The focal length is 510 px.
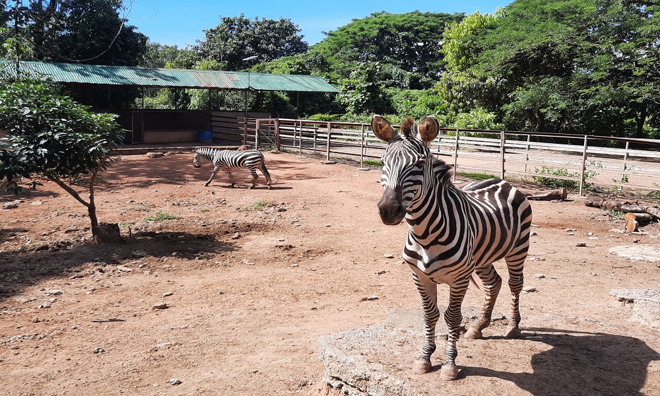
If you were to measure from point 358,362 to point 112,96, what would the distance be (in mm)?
26157

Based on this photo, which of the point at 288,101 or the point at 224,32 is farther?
the point at 224,32

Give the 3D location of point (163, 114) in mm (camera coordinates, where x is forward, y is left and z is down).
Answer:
(24203, 7945, -3980)

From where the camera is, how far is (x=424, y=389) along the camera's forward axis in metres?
3.09

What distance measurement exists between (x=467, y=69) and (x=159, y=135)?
15.9m

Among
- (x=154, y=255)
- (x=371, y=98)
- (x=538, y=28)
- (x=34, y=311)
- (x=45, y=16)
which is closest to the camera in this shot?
(x=34, y=311)

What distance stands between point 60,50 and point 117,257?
23.7 m

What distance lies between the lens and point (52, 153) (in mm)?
7066

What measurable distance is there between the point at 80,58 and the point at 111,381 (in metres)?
26.3

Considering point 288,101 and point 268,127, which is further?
point 288,101

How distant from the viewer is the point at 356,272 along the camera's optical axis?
21.0 ft

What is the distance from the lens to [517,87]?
23.3 metres

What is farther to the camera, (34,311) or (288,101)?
(288,101)

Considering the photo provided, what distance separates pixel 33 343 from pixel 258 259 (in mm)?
3035

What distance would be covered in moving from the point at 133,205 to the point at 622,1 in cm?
1923

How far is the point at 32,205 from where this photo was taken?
395 inches

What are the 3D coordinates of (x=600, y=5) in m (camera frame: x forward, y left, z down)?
(19.28, -10.27, -7.31)

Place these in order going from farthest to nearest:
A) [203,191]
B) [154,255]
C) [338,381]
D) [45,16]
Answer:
1. [45,16]
2. [203,191]
3. [154,255]
4. [338,381]

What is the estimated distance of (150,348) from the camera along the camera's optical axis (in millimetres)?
4375

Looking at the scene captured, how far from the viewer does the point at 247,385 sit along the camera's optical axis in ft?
12.2

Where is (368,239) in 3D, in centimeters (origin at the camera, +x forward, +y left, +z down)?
(796, -61, 66)

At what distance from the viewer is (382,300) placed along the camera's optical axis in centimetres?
540

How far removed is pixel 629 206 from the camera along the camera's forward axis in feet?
31.1
